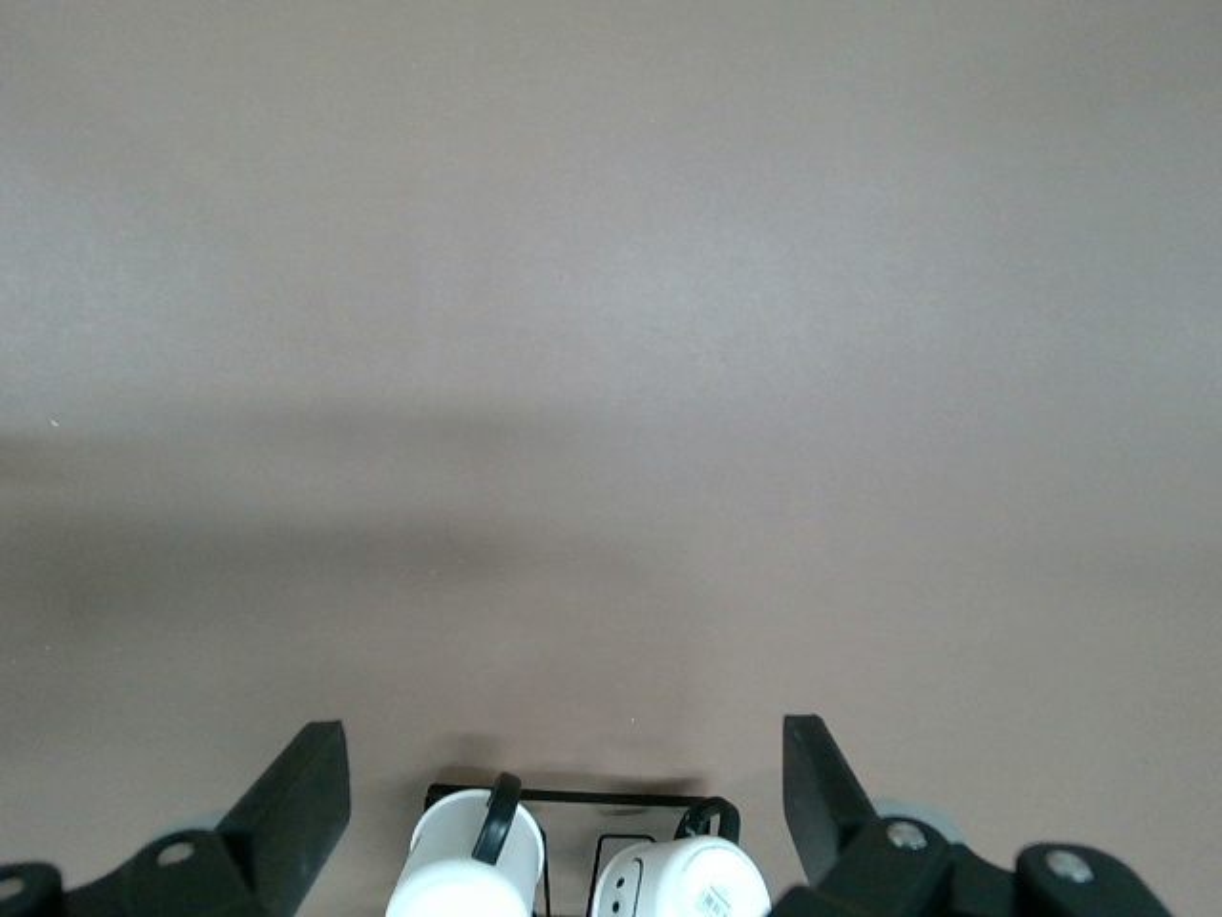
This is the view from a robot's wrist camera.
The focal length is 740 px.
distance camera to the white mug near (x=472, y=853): 453 millimeters.
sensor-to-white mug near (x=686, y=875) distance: 455 millimeters.
